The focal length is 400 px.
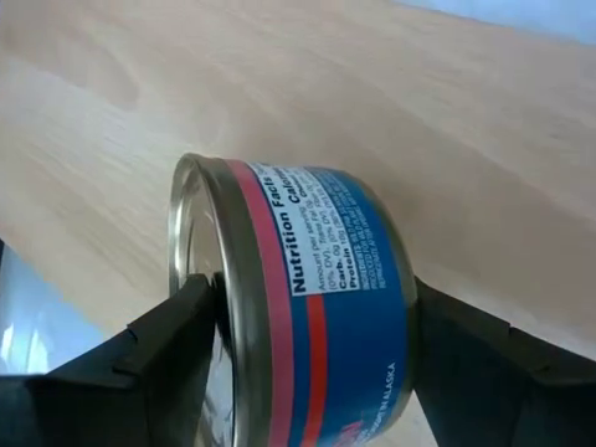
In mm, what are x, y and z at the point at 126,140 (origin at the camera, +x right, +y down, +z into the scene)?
(-88, -42, 198)

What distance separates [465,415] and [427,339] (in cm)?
1.6

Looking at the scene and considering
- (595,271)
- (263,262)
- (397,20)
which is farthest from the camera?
(397,20)

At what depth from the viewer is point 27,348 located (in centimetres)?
31.4

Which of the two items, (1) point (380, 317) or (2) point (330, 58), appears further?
(2) point (330, 58)

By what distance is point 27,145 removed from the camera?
23.6 cm

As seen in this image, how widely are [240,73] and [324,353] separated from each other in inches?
4.95

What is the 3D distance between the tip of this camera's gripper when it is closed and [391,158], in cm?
6.0

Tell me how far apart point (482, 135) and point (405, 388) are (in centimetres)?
8.0

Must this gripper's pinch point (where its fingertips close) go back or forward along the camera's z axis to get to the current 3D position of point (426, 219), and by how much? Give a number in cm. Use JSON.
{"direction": "forward", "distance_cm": 2.5}

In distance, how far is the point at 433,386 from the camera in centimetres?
8.6

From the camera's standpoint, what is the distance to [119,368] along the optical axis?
58 mm

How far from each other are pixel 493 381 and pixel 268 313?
4.0cm

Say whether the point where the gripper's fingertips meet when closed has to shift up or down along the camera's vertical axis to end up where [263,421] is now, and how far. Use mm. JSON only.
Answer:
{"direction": "down", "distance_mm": 20}

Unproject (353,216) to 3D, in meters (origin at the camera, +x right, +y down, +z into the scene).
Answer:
(0.012, -0.002, 0.092)

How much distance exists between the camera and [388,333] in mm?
86

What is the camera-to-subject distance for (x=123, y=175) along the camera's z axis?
201mm

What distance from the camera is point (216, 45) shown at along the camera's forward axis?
170 mm

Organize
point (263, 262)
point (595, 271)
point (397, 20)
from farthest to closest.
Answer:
point (397, 20) > point (595, 271) > point (263, 262)

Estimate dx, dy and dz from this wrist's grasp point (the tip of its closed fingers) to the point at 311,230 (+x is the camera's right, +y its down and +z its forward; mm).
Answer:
(1, -19, -24)

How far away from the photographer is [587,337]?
0.116 m

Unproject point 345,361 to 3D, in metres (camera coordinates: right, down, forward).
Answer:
(0.010, 0.028, 0.082)

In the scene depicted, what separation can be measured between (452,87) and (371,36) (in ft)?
0.110

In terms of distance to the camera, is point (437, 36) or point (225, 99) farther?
point (225, 99)

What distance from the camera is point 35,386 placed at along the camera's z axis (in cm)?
3.4

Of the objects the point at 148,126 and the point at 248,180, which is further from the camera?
the point at 148,126

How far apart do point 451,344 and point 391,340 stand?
1.2cm
